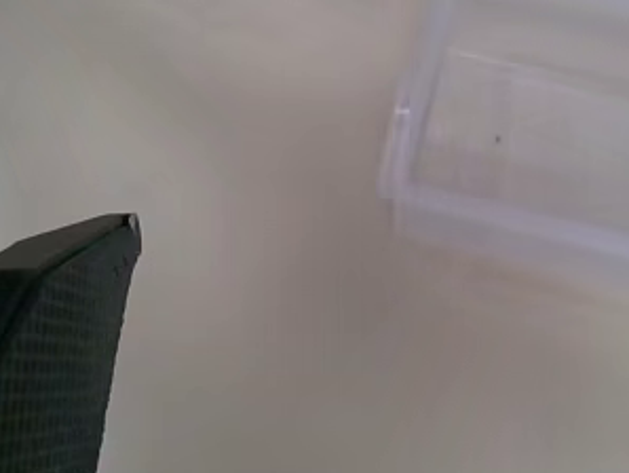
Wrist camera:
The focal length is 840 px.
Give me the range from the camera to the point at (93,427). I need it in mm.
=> Roughly 88 mm.
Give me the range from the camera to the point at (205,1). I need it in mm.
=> Roughly 295 mm.
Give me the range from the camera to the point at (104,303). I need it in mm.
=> Roughly 93 mm.
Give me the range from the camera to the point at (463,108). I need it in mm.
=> Roughly 271 mm.
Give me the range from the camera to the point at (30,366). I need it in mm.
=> Roughly 73 mm.
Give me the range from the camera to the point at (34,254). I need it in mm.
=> Roughly 82 mm.
